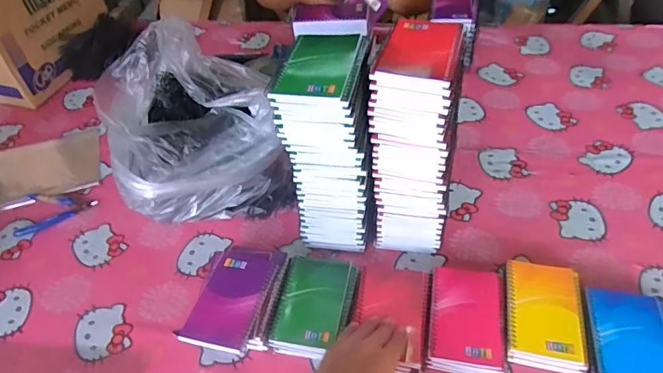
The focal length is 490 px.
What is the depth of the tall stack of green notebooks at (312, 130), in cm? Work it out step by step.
Endpoints: (317, 35), (320, 248)
True span ≈ 28.2 cm
Span in pixels = √((320 - 317)² + (248 - 35)²) = 213 px
Distance = focal length · true span / span in pixels = 490 · 28.2 / 213 = 64.9 cm
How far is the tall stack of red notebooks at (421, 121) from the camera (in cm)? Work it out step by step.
Endpoints: (420, 20), (401, 250)
True span ≈ 30.7 cm
Span in pixels = √((420 - 401)² + (250 - 20)²) = 231 px
Distance = focal length · true span / span in pixels = 490 · 30.7 / 231 = 65.1 cm
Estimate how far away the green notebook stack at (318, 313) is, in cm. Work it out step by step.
Endpoints: (328, 259), (301, 356)
True span ≈ 13.2 cm
Span in pixels = √((328 - 301)² + (356 - 259)²) = 101 px
Distance = focal length · true span / span in pixels = 490 · 13.2 / 101 = 64.0 cm
